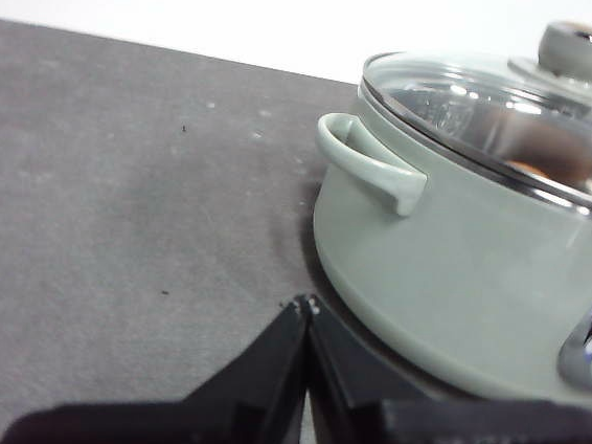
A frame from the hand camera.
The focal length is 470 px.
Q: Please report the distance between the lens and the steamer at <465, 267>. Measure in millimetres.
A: Around 228 mm
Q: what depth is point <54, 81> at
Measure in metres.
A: Around 0.529 m
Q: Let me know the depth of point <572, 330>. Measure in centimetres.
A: Around 22.2 cm
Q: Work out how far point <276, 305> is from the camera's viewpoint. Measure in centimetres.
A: Around 30.8 cm
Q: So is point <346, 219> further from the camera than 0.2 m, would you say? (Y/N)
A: Y
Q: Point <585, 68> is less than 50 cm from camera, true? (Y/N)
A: Y
